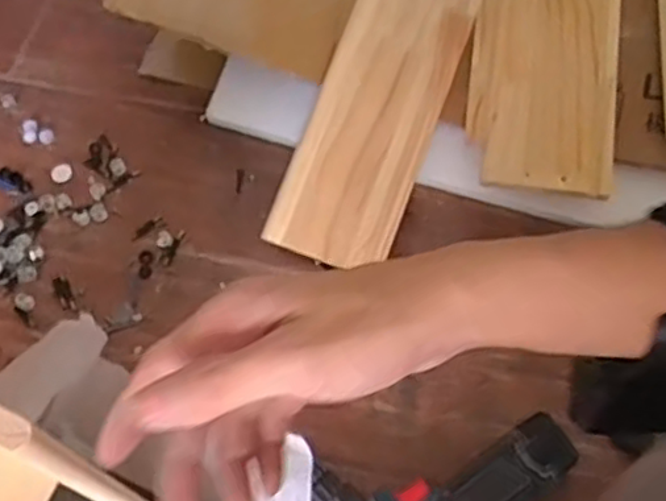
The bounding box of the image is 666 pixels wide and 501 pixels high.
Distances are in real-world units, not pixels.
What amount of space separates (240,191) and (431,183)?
18.7 centimetres

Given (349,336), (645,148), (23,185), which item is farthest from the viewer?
(23,185)

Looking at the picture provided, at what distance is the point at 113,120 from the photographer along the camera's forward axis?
2.693 feet

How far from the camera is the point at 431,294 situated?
0.310 m

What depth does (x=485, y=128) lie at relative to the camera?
731mm

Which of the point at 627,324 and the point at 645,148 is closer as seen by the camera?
the point at 627,324

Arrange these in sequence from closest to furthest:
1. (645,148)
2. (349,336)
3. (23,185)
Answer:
(349,336), (645,148), (23,185)

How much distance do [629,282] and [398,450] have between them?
1.357 ft

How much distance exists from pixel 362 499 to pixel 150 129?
16.45 inches

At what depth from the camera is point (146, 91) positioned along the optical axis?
0.829 meters

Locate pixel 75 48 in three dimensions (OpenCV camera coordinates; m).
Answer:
(-0.287, -0.225, 0.873)

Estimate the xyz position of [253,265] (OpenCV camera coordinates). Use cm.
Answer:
(-7.4, 1.4, 74.6)

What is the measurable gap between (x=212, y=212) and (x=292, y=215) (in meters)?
0.091

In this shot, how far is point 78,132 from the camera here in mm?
818

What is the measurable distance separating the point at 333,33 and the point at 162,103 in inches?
7.76

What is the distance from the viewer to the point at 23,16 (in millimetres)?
896

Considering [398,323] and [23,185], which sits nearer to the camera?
[398,323]

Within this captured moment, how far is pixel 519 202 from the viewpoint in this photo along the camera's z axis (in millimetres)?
728

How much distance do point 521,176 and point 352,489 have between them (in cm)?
30.2

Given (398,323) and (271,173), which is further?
(271,173)

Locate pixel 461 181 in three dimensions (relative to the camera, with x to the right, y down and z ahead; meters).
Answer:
(0.119, -0.064, 0.738)

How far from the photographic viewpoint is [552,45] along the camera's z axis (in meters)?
0.743

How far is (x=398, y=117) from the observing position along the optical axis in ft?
2.431
